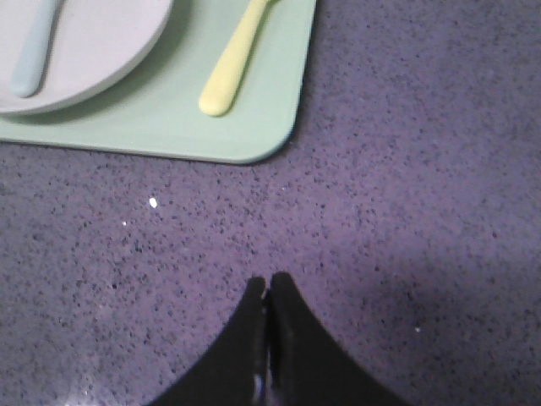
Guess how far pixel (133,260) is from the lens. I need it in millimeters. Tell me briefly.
The scene depth at pixel (133,260) is 250 millimeters.
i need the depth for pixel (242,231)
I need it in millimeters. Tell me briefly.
The depth of pixel (242,231) is 249 millimeters.
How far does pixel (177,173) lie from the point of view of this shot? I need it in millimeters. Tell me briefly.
Measured from the camera, pixel (177,173) is 271 millimeters away.
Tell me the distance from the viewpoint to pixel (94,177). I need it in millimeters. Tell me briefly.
The photo places pixel (94,177) at a depth of 277 millimeters.
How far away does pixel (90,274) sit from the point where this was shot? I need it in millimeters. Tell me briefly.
The photo places pixel (90,274) at a depth of 249 millimeters.
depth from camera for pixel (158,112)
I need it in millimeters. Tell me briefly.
The camera is separated from pixel (158,112) by 291 millimeters.
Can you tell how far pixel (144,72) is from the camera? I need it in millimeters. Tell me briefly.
The camera is separated from pixel (144,72) by 307 millimeters.
